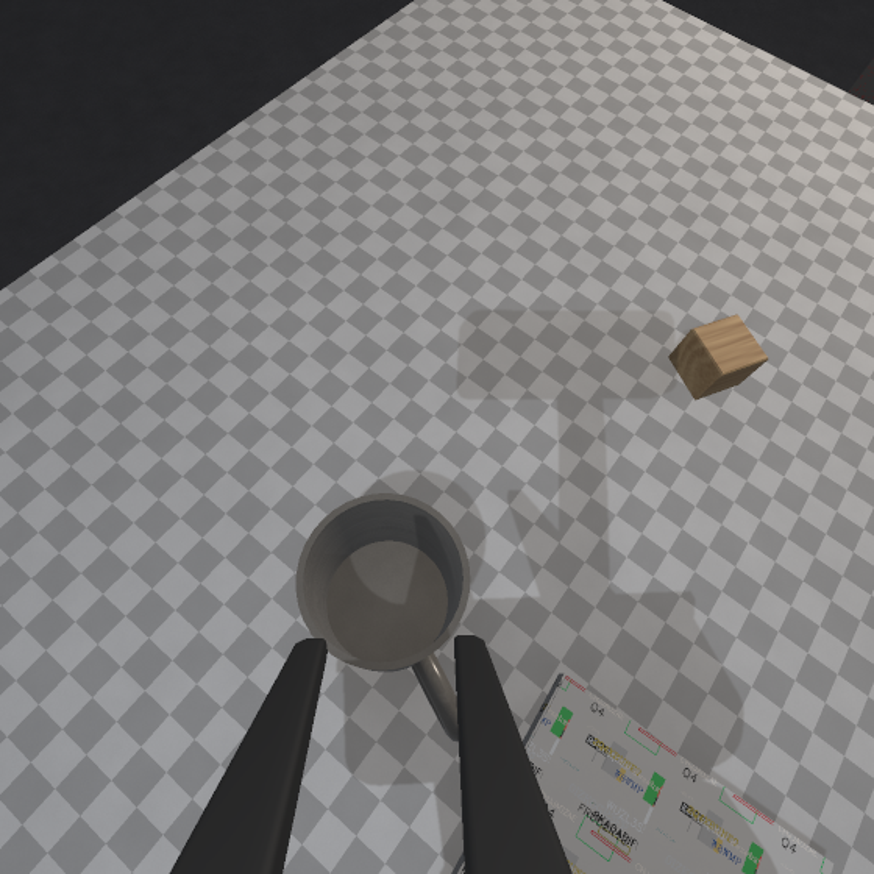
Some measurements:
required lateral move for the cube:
Right.
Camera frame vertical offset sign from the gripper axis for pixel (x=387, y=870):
Down.
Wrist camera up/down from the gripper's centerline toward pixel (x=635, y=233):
Up.
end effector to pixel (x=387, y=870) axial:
6 centimetres.
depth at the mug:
31 centimetres.
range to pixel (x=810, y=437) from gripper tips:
36 centimetres.
